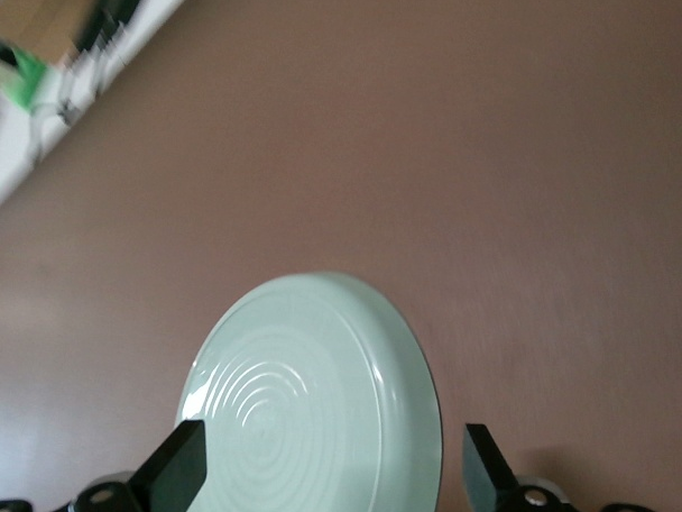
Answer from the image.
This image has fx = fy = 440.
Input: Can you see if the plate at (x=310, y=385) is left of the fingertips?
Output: Yes
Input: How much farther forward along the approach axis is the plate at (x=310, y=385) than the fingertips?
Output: 62 mm
